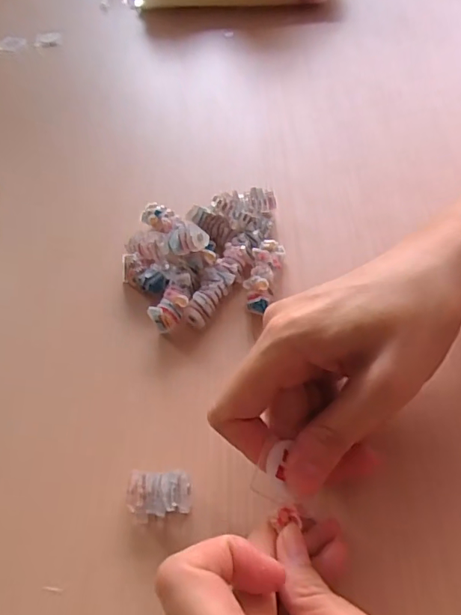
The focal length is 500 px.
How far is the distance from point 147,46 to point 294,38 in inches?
5.92

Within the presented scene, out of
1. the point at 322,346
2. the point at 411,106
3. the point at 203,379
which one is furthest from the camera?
the point at 411,106

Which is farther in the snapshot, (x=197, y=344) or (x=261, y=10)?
(x=261, y=10)

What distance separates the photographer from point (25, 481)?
0.252 meters

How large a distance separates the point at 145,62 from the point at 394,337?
0.426m

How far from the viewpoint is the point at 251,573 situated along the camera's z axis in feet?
0.540

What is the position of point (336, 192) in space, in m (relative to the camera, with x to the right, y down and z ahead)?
(0.078, -0.085, 0.363)

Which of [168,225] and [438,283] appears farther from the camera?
[168,225]

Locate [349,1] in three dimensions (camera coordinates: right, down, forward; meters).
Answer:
(0.129, -0.332, 0.524)

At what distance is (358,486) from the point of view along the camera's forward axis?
224 millimetres

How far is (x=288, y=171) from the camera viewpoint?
38.4cm

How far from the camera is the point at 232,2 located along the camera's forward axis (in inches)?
21.19

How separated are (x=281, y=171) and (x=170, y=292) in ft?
0.534

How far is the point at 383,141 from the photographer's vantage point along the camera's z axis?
1.322 ft

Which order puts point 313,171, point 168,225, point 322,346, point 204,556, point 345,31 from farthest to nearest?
point 345,31
point 313,171
point 168,225
point 322,346
point 204,556

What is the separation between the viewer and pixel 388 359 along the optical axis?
19.0cm

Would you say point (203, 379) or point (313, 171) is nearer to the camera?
point (203, 379)

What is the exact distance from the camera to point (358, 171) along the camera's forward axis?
380mm

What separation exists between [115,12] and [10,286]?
400 mm

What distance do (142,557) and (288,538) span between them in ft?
0.213

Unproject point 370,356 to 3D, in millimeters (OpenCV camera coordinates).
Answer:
(55, 19, 196)

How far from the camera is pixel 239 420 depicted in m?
0.204

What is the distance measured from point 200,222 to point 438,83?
0.287m
